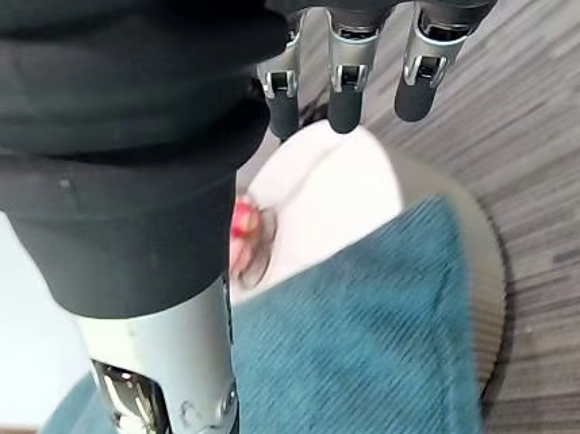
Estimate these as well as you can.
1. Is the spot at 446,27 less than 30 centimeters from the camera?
Yes.
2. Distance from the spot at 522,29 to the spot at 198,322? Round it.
96 centimeters.
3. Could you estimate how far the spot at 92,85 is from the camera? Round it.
4 centimeters.
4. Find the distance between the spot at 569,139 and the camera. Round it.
69 centimeters.
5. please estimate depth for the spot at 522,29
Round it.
81 centimeters.
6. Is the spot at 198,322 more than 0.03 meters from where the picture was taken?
Yes.
